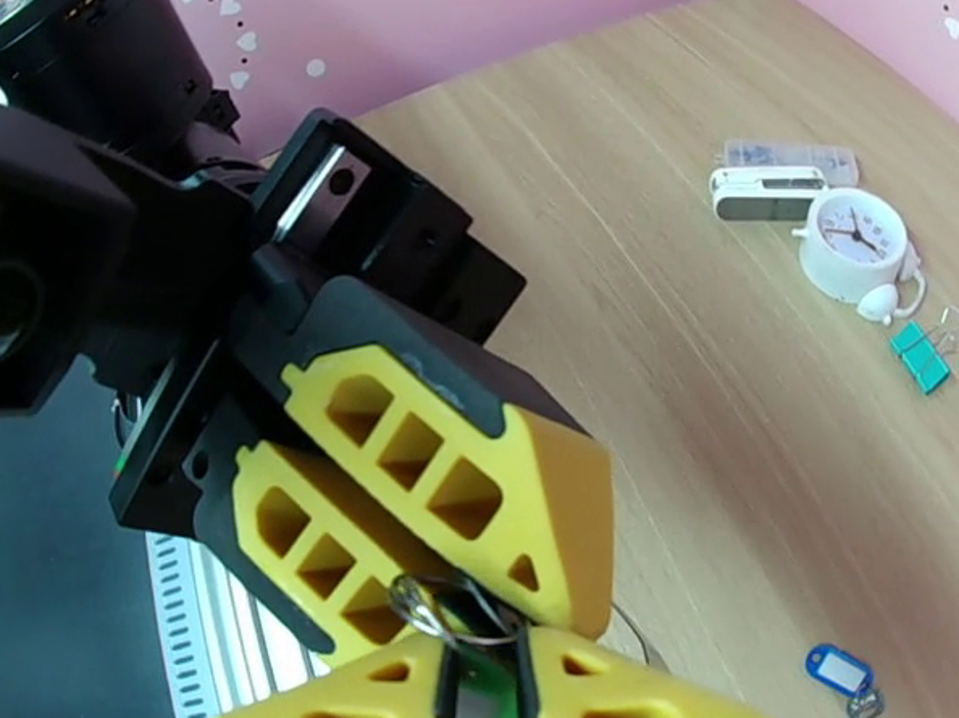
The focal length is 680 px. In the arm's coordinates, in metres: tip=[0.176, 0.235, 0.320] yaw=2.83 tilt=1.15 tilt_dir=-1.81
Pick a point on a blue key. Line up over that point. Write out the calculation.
Blue key: pixel (837, 668)
Going straight down, the gripper lands at: (498, 660)
Gap right in the picture ≈ 0.160 m
Gap up in the picture ≈ 0.017 m
Picture right, in the arm's axes = (cos(yaw), sin(yaw)) = (cos(2.83), sin(2.83)) = (-0.952, 0.307)
Picture up, in the arm's axes = (-sin(yaw), cos(yaw)) = (-0.307, -0.952)
Move = gap right · picture right + gap up · picture up = 0.160 · (-0.952, 0.307) + 0.017 · (-0.307, -0.952) = (-0.158, 0.033) m
New position = tip + move = (0.176, 0.235) + (-0.158, 0.033) = (0.018, 0.268) m
Length of the move = √((-0.158)² + 0.033²) = 0.161 m
Lined up before the move (within 0.02 m)? 0.161 ≥ 0.02, so no
